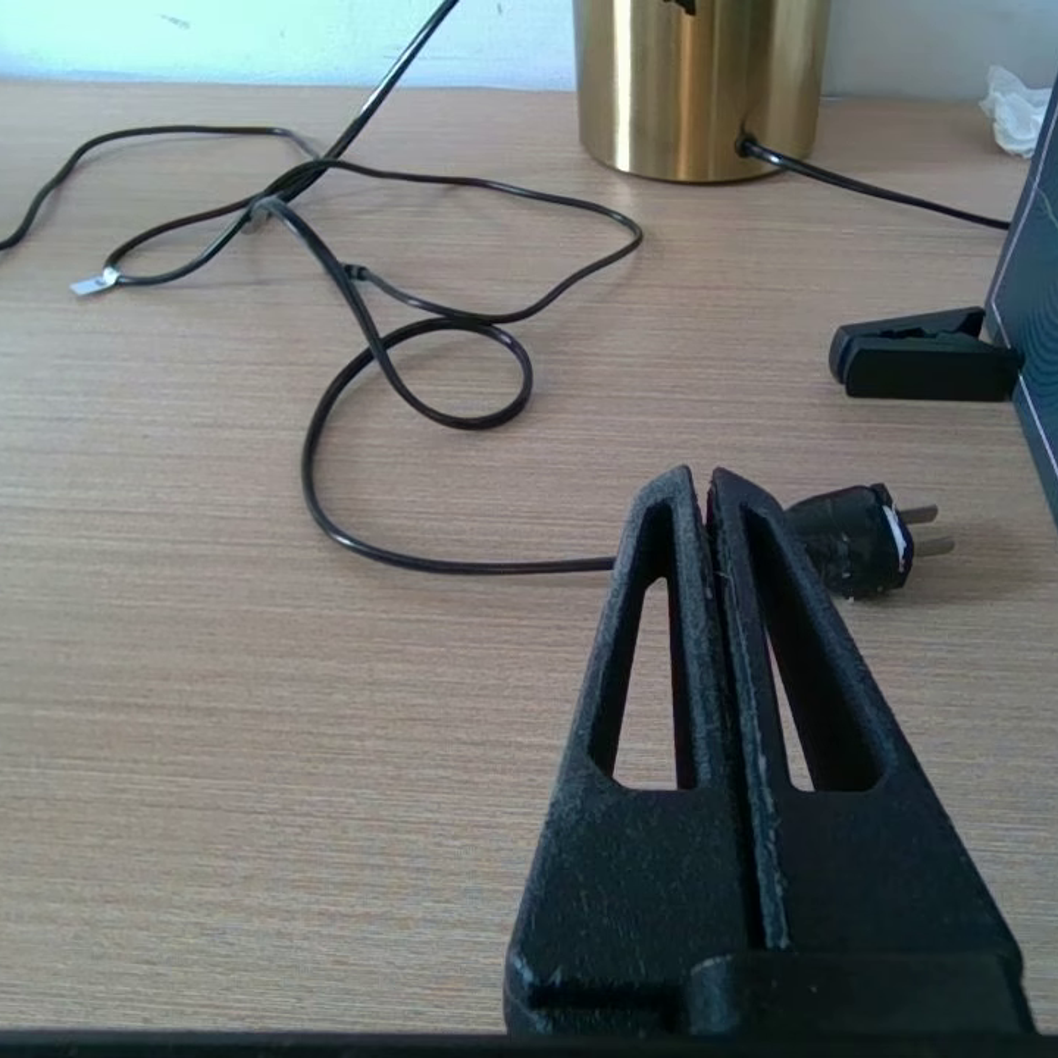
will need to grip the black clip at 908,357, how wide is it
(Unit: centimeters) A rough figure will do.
about 3 centimeters

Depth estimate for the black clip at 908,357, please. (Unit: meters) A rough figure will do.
about 0.34 meters

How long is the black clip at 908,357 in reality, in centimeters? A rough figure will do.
about 7 centimeters

